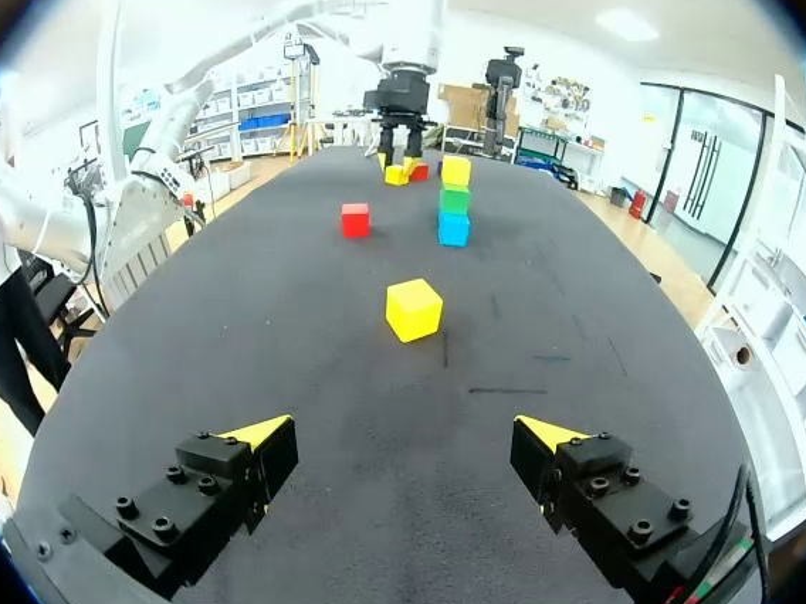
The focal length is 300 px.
After exchanging the positions of the yellow cube @ <413, 304> and the blue cube @ <454, 226>, would the camera see the blue cube @ <454, 226> as the nearer of the two? -> yes
If pixel size alone were used to judge real size, would that method underestimate or overestimate the yellow cube @ <413, 304> relative to the red cube @ <356, 213>? -> overestimate
